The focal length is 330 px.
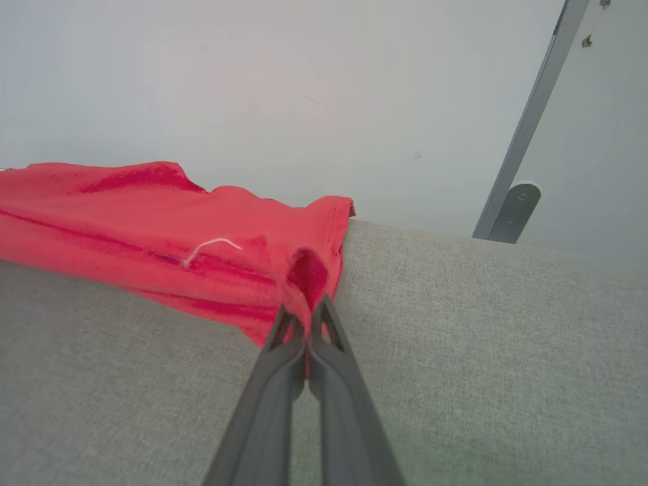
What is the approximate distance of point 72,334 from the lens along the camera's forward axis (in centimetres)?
19.6

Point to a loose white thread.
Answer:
[225,240]

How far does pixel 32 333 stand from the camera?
196 millimetres

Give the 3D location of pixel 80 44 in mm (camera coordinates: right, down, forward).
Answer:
(-349, -286, 448)

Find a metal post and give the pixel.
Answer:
[520, 142]

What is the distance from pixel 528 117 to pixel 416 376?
34.8 centimetres

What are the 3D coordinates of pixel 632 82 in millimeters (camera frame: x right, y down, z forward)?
(349, -182, 384)

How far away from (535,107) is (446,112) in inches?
3.80

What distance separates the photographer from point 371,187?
0.498 metres

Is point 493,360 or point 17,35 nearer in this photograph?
point 493,360

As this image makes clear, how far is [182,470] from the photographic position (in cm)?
15.0

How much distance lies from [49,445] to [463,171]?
0.468 m

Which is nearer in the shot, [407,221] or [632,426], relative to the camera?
[632,426]

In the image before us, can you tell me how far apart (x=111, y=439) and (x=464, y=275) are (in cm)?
23.2

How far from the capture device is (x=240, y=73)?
421 mm

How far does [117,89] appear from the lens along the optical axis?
48.8 centimetres

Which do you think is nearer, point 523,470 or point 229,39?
point 523,470

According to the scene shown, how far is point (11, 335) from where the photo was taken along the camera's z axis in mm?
195

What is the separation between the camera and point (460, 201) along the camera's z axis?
1.563ft
